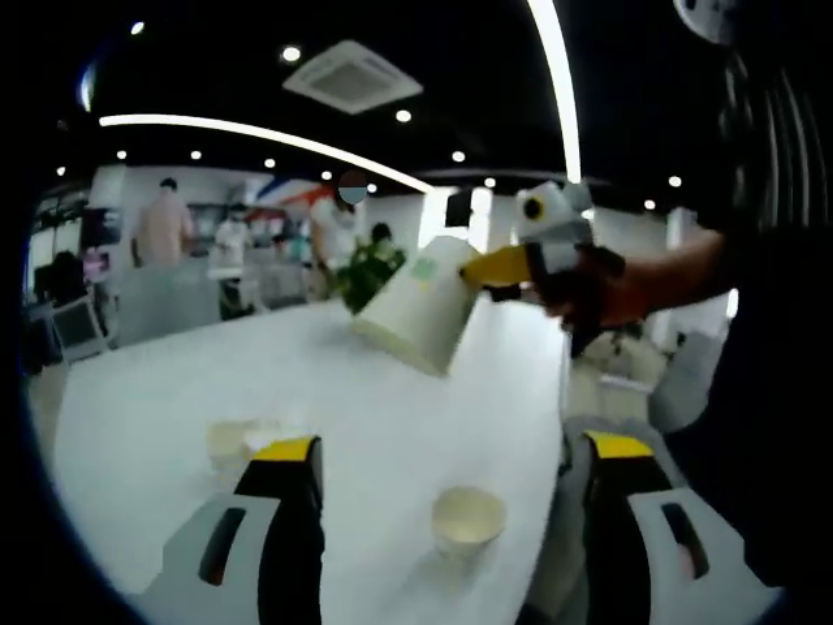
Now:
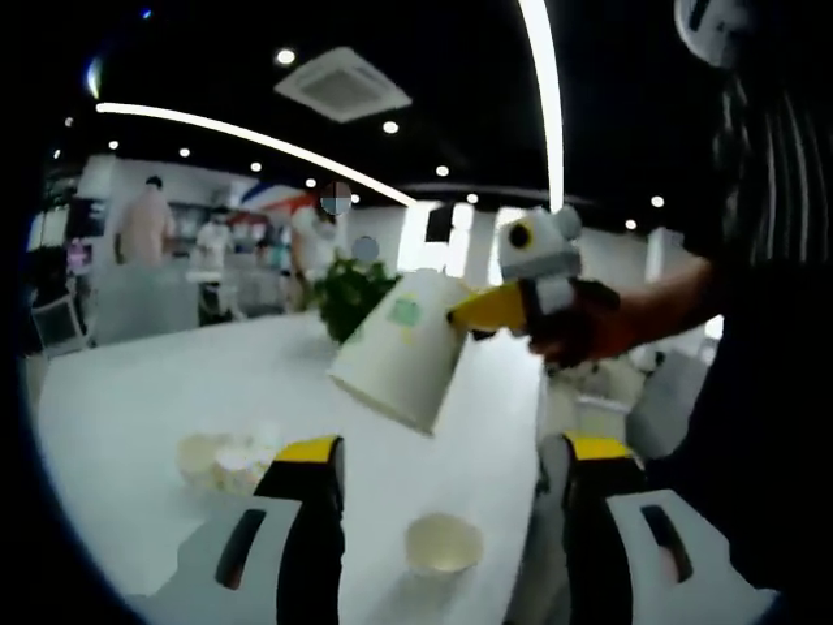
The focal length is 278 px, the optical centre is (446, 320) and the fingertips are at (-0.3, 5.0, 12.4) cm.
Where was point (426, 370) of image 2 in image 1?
[441, 321]
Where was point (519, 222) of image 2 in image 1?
[532, 195]
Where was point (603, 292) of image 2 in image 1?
[609, 256]
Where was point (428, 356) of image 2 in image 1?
[443, 307]
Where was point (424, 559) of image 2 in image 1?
[449, 533]
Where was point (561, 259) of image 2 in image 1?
[571, 228]
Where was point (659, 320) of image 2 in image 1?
[670, 289]
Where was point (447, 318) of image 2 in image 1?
[459, 274]
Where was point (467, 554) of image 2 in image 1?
[491, 525]
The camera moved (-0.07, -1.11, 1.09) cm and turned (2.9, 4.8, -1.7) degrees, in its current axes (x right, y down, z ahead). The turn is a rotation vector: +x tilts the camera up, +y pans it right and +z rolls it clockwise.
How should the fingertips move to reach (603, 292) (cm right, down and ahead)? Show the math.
Match in image 1: (609, 256)
Lens distortion: too large to triangulate
Depth by eye ≈ 20.8 cm
Right of the camera ≈ 13.3 cm
Down from the camera ≈ -2.4 cm
Offset = (right, down, depth) − fingertips = (13.3, -2.4, 20.8) − (-0.3, 5.0, 12.4) = (13.6, -7.4, 8.4) cm
Between the fingers? no
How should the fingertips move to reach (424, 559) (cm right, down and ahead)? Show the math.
Match in image 1: (449, 533)
Lens distortion: too large to triangulate
Depth by eye ≈ 17.2 cm
Right of the camera ≈ -1.9 cm
Down from the camera ≈ 20.5 cm
Offset = (right, down, depth) − fingertips = (-1.9, 20.5, 17.2) − (-0.3, 5.0, 12.4) = (-1.6, 15.5, 4.8) cm
Between the fingers? no
